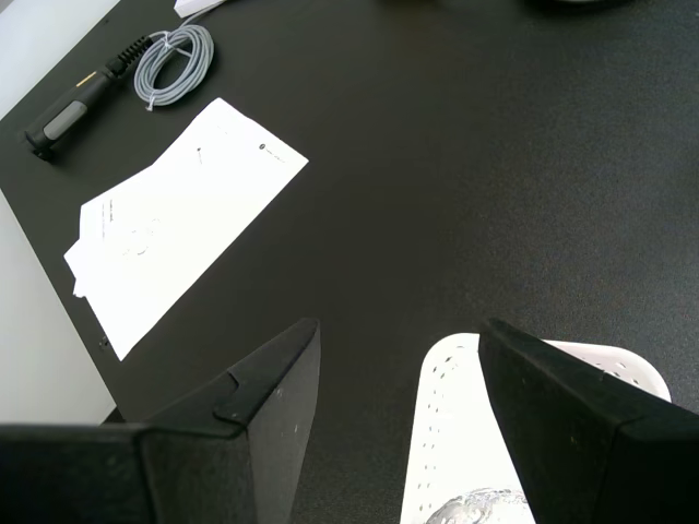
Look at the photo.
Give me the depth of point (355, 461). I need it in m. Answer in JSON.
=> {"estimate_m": 0.322}
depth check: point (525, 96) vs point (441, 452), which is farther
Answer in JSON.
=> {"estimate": "point (525, 96)"}
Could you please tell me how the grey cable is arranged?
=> In a round coil
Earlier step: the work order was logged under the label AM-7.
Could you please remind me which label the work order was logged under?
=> AM-7
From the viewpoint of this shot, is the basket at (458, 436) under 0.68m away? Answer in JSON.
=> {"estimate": true}
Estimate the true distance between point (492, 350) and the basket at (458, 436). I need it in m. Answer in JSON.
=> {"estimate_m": 0.231}
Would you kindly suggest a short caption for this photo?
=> Gripper above a dark tabletop
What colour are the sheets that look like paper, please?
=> The sheets are white.
